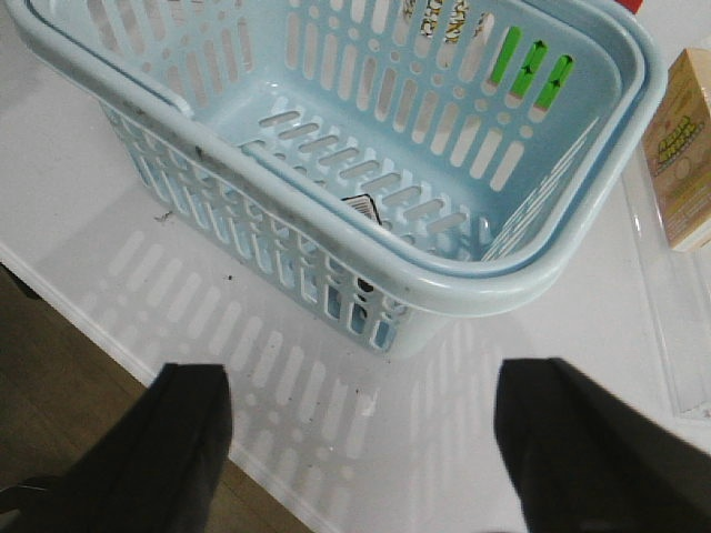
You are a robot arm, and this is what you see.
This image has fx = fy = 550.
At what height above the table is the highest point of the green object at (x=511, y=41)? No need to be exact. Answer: It reaches 0.15 m.
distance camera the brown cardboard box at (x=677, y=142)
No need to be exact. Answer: Maybe 0.47 m.
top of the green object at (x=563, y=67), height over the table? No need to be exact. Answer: It reaches 0.15 m.
